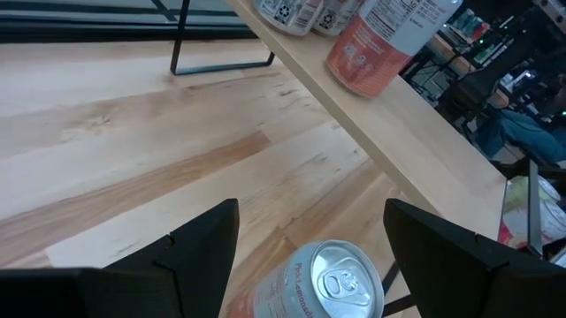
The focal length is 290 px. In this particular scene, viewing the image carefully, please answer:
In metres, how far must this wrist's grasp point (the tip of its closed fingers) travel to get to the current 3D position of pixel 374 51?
0.18

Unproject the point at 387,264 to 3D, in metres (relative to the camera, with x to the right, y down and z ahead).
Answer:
(0.135, 0.140, 0.378)

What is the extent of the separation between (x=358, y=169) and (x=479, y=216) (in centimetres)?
22.4

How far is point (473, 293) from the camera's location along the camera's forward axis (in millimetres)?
63

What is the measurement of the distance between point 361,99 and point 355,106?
0.02m

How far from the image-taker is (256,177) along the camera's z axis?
0.36m

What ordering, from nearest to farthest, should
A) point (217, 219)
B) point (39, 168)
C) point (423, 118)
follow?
1. point (217, 219)
2. point (39, 168)
3. point (423, 118)

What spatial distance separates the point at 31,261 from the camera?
20.4 centimetres

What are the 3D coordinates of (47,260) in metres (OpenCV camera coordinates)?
(-0.176, 0.075, 0.209)

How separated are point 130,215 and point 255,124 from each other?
0.692 ft

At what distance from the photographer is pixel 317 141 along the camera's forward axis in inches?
18.36

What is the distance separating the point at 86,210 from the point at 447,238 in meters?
0.27

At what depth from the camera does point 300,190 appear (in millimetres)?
382

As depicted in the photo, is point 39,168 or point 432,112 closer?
point 39,168

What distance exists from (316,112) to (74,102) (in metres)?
0.36

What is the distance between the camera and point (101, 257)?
0.23 m

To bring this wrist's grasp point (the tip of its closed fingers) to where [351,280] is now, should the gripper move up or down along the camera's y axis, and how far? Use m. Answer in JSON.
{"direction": "down", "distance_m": 0.054}

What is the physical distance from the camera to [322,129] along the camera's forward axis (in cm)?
49.7

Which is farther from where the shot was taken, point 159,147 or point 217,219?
point 159,147

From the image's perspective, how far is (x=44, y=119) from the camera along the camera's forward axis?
10.71 inches

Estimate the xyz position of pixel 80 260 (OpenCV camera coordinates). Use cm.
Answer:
(-15.9, 7.8, 22.0)

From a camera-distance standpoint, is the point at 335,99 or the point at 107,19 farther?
the point at 107,19

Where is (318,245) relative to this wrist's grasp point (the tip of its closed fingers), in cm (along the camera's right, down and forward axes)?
(1.1, 3.5, 6.9)

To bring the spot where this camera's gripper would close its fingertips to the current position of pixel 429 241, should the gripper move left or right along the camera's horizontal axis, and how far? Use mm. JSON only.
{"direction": "right", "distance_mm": 29}

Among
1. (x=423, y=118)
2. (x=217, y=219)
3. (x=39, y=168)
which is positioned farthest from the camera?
(x=423, y=118)

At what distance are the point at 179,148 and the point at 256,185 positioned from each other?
0.10 meters

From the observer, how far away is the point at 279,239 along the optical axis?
0.32 meters
